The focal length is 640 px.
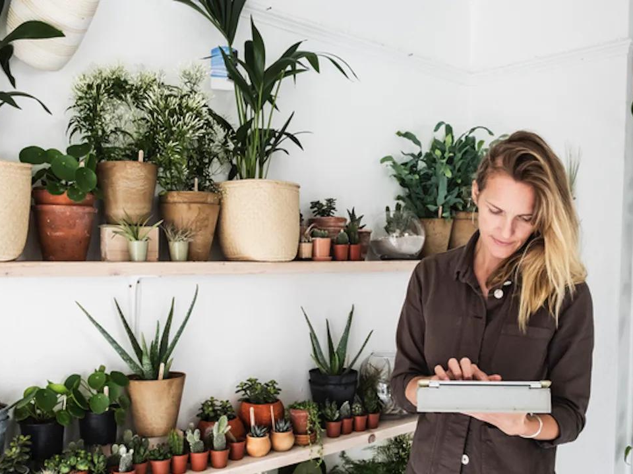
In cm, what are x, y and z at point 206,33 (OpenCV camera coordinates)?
(-36, -67, 211)

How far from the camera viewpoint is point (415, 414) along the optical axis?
7.89 feet

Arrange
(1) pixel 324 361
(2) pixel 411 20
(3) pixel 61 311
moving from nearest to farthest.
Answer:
(3) pixel 61 311, (1) pixel 324 361, (2) pixel 411 20

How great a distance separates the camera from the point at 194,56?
6.85 feet

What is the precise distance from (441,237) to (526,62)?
0.92 m

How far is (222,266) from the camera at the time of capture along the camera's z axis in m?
1.86

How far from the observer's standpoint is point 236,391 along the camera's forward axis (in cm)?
219

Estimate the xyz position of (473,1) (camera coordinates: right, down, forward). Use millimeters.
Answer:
(748, -1126, 3025)

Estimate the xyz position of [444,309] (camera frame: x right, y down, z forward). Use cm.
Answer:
(31, 18, 156)

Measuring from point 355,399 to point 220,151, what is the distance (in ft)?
3.26

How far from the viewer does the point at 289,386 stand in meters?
2.33

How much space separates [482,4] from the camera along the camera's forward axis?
9.81 ft

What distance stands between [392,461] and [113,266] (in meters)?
1.48

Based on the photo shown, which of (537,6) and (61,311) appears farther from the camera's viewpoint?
(537,6)

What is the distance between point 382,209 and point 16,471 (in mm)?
1652

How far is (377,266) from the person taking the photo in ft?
7.49

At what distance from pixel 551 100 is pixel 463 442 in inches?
70.9

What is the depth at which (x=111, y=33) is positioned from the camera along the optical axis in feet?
6.25

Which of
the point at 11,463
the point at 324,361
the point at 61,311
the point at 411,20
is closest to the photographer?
the point at 11,463

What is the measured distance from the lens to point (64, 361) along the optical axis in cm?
183

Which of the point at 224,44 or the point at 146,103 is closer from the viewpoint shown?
the point at 146,103

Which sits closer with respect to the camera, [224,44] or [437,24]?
[224,44]

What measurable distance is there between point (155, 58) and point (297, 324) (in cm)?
104
